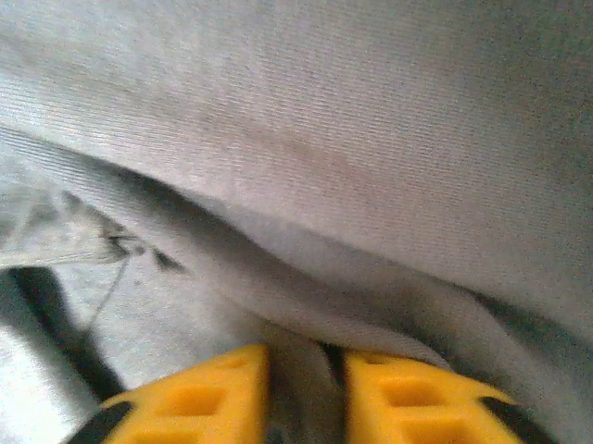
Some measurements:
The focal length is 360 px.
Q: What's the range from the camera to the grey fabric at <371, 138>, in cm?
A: The grey fabric at <371, 138> sits about 6.6 cm away.
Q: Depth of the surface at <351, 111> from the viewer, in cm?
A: Depth: 6.6 cm.
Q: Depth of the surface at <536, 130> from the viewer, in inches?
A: Somewhere near 2.7 in.
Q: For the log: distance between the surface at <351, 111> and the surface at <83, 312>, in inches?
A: Roughly 3.4 in in a straight line.
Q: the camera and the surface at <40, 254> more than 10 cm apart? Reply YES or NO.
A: NO
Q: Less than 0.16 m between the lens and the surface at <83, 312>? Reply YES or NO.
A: YES
